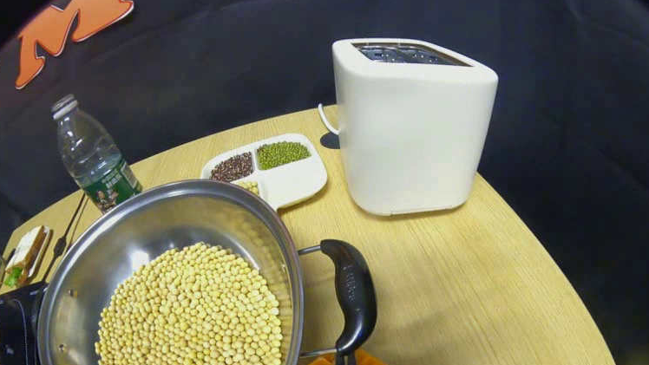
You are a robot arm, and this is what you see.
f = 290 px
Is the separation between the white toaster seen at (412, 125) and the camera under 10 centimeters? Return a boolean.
False
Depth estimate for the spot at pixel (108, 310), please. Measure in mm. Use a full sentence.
The camera is separated from the spot at pixel (108, 310) by 189 millimeters.
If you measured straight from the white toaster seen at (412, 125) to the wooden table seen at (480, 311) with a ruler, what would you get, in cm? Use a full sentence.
The wooden table seen at (480, 311) lies at a distance from the white toaster seen at (412, 125) of about 16.0 centimeters.
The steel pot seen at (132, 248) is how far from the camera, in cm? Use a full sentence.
From the lens, the steel pot seen at (132, 248) is about 22.9 centimeters away.
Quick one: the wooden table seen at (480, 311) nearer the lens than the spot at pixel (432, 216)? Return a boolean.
True
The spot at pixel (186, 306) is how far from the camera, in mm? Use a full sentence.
The range from the camera to the spot at pixel (186, 306) is 193 millimeters.
